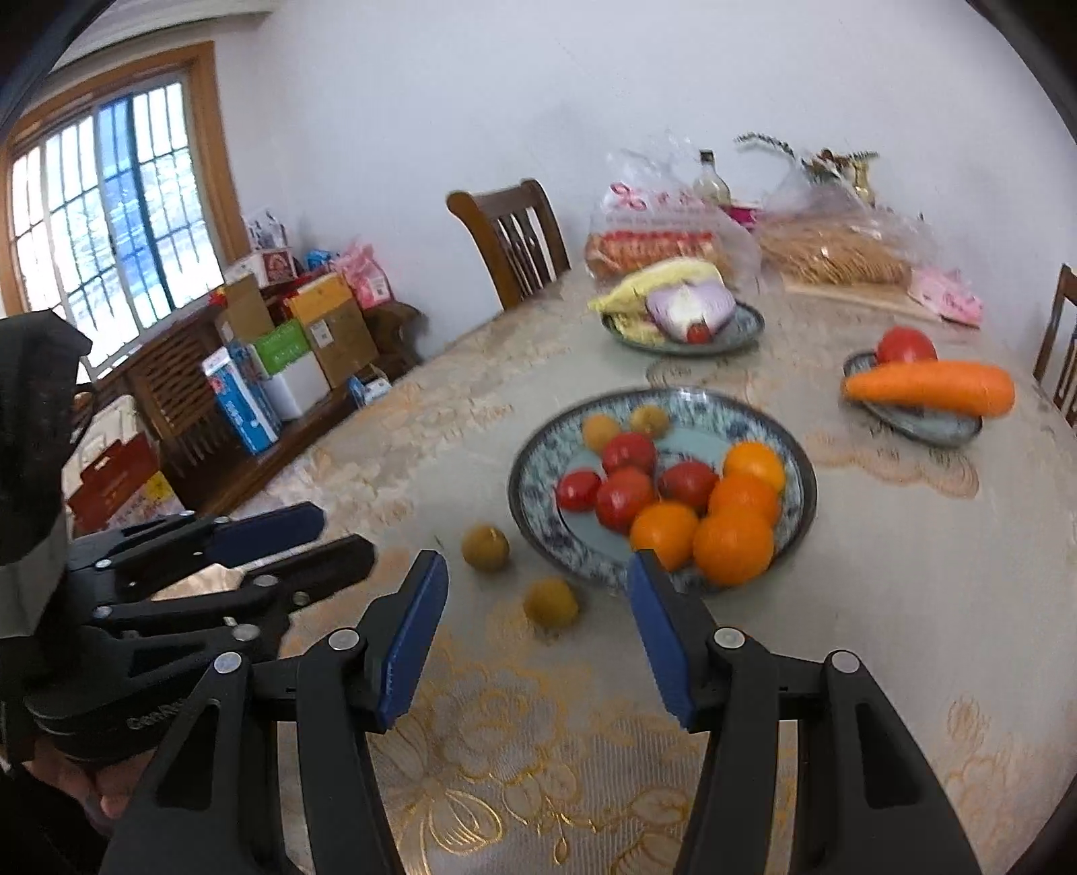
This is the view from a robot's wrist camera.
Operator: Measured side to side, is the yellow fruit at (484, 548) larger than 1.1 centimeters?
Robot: yes
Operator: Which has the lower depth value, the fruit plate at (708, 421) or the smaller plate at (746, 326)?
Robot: Looks like the fruit plate.
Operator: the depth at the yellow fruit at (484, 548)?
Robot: 20.0 centimeters.
